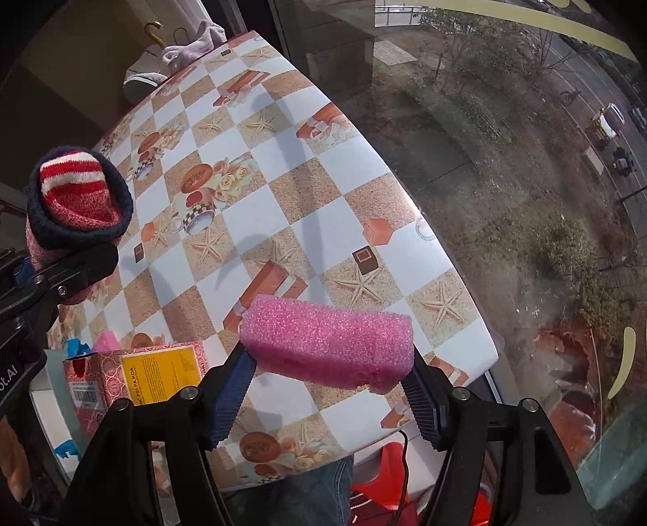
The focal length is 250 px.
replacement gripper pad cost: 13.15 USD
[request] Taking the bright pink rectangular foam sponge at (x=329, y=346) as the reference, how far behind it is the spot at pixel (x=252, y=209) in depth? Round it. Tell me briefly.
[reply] Just about 8in.
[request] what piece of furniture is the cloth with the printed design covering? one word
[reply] Table
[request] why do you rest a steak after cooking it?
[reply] Resting lets the juices settle back into the meat so less runs out when you cut it.
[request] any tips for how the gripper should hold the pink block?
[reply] Grip it gently from both ends, since it looks soft and could get squashed.
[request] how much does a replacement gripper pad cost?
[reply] 13.15 USD
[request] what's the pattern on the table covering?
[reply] It's a checkered pattern of white and tan squares with starfish and other pictures printed on it.
